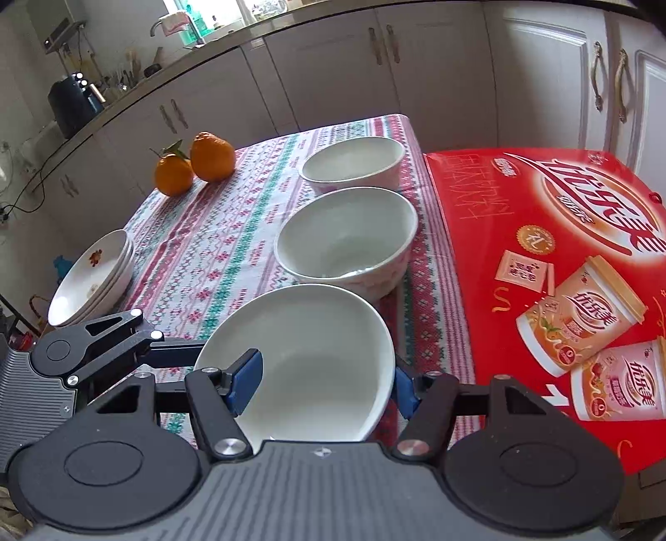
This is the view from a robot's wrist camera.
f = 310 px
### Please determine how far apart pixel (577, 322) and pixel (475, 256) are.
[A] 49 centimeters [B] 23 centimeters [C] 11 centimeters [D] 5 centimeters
C

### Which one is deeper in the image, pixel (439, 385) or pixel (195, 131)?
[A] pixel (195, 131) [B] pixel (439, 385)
A

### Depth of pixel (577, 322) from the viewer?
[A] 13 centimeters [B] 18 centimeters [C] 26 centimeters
B

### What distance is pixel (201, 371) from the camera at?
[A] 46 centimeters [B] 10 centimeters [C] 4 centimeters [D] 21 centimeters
B

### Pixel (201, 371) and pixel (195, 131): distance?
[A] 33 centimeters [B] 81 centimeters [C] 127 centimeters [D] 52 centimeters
C

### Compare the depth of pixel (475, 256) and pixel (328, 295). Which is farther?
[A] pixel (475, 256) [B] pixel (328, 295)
A

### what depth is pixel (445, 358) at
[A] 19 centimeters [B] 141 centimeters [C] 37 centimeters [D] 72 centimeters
A

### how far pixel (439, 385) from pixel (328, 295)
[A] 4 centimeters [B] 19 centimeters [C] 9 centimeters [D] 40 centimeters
C

